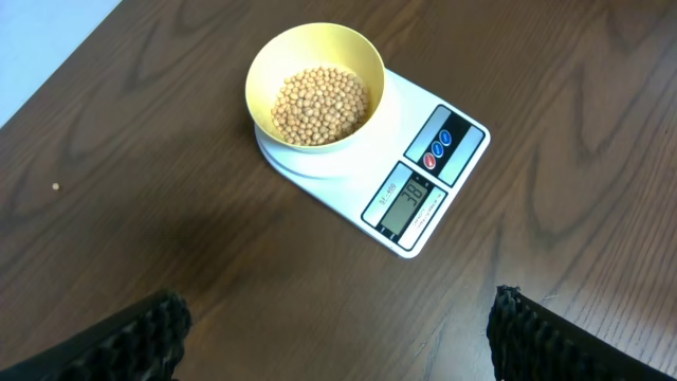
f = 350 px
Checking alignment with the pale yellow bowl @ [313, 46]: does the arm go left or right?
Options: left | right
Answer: left
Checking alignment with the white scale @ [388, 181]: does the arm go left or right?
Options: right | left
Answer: right
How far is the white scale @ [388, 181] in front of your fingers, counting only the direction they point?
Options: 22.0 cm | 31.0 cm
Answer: 22.0 cm
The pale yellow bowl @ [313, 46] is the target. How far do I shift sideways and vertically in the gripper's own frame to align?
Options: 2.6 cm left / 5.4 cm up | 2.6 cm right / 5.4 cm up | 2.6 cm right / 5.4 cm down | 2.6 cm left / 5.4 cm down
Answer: 2.6 cm left / 5.4 cm up
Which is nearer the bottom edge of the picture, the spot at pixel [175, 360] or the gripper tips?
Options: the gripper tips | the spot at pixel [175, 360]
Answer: the spot at pixel [175, 360]
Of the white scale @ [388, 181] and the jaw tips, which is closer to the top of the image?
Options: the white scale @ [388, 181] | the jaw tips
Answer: the white scale @ [388, 181]
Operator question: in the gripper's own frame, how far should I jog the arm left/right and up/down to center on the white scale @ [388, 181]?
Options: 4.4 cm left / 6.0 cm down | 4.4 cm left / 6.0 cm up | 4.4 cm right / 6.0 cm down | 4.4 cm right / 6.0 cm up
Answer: 4.4 cm right / 6.0 cm down
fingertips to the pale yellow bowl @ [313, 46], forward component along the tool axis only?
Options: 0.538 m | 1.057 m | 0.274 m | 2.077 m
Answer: 0.274 m
